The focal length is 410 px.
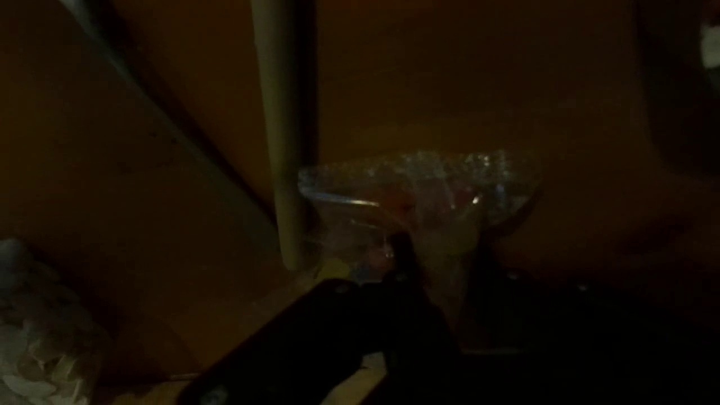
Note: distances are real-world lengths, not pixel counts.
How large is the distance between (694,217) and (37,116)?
25.6cm

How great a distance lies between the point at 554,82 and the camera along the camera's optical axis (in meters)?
0.133

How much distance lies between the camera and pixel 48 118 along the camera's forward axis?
15.7cm

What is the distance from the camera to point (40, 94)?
15.0cm

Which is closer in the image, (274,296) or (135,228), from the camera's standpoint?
(135,228)

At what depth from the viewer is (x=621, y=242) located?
6.78 inches

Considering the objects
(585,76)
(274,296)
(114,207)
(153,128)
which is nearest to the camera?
(585,76)

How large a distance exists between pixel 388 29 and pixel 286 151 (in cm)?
5.5

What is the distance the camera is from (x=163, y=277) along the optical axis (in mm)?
208

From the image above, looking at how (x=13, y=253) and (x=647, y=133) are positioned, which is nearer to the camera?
(x=647, y=133)

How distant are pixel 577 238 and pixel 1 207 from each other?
0.254 metres

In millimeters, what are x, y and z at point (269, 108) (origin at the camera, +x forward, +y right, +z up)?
(142, -32, 33)

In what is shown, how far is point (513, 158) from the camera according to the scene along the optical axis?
0.493ft

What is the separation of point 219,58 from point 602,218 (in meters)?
0.156

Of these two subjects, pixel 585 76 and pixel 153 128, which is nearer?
pixel 585 76

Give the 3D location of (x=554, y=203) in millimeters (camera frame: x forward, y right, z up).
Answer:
(163, 76, 1)

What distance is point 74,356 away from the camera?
0.215 m

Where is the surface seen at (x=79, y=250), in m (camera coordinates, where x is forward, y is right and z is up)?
(0.201, -0.138, -0.022)

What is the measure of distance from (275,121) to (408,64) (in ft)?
0.160

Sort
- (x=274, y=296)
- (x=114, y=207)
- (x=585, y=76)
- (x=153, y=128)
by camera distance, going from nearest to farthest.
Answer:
(x=585, y=76)
(x=153, y=128)
(x=114, y=207)
(x=274, y=296)

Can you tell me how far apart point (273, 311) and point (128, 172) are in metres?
0.099

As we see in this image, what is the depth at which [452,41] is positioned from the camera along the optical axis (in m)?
0.128

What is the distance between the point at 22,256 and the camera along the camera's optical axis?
0.647 ft
